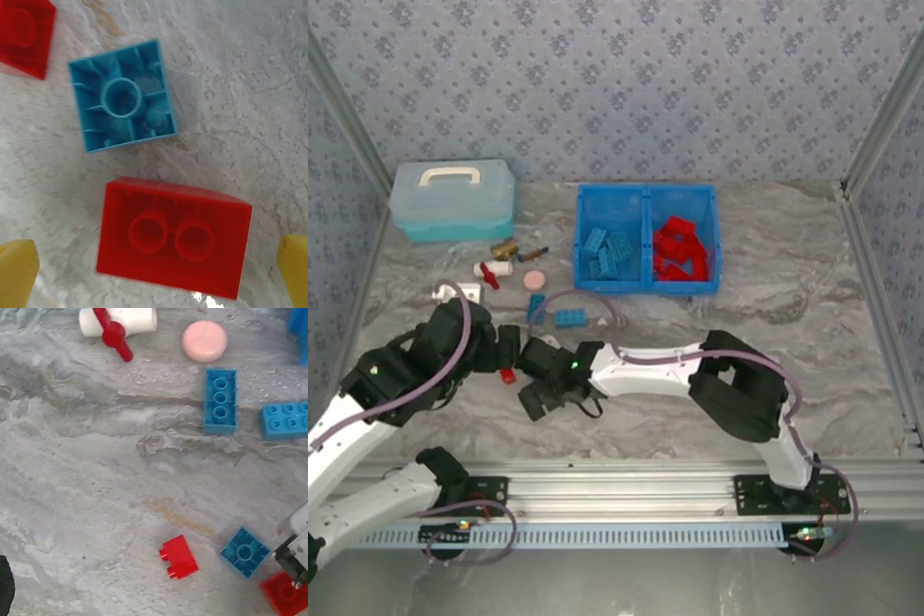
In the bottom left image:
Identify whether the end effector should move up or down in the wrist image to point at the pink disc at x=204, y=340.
up
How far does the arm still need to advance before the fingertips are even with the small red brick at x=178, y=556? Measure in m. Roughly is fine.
approx. 0.15 m
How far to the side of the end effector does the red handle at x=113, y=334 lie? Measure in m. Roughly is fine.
left 0.06 m
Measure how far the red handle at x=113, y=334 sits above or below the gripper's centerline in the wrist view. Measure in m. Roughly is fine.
up 0.03 m
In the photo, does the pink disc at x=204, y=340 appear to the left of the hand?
no
